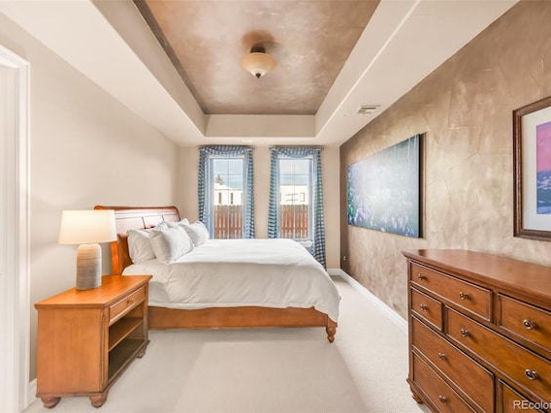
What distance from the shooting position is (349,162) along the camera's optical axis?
186 inches

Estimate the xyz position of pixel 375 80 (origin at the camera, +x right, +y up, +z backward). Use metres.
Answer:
(0.96, 1.21, -2.54)

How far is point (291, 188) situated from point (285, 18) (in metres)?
3.41

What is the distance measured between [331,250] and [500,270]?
397cm

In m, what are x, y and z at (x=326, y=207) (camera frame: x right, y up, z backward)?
(1.03, -0.03, -5.33)

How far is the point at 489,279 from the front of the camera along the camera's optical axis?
125 cm

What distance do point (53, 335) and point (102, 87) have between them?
229 centimetres

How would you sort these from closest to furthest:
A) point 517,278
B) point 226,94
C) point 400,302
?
point 517,278 → point 400,302 → point 226,94

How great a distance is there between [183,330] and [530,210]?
3.08 meters

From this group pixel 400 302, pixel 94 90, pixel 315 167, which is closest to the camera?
pixel 94 90

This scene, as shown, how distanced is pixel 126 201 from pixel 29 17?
1.94 meters

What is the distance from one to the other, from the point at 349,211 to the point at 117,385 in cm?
397

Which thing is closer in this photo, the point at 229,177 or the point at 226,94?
the point at 226,94

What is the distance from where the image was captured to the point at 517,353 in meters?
1.14

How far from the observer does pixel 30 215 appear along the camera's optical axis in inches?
69.3

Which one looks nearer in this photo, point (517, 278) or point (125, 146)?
point (517, 278)

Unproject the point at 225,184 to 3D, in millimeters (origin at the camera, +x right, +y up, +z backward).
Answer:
(-1030, 445, -5257)

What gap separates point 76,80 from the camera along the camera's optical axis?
2.23 metres

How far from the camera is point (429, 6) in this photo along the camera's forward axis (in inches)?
62.0

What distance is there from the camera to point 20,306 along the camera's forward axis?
1.67 meters

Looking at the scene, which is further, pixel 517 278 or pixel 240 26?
pixel 240 26

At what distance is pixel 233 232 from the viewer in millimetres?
5220

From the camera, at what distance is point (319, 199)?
5.22m
